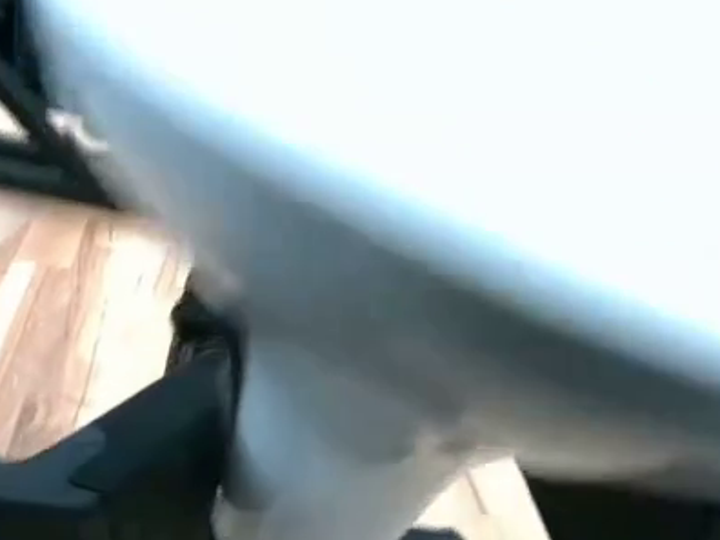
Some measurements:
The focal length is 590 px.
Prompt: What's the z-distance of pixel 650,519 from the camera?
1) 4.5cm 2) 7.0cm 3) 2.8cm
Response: 2) 7.0cm

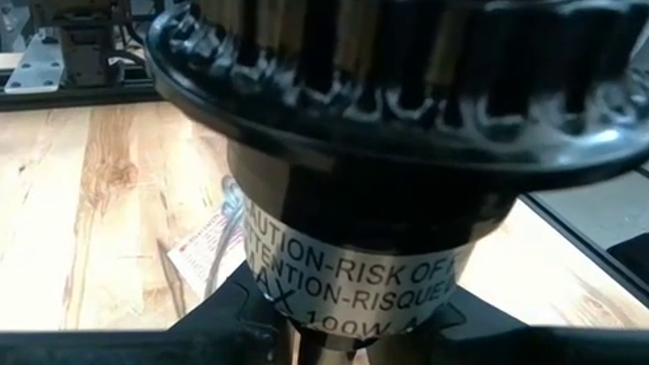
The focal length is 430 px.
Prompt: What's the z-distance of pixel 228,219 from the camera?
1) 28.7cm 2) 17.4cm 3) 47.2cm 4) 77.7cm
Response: 1) 28.7cm

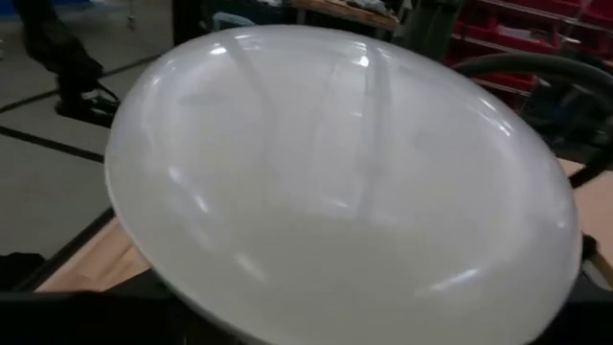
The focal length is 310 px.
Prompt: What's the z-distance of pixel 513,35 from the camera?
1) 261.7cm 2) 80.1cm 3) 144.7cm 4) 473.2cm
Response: 1) 261.7cm

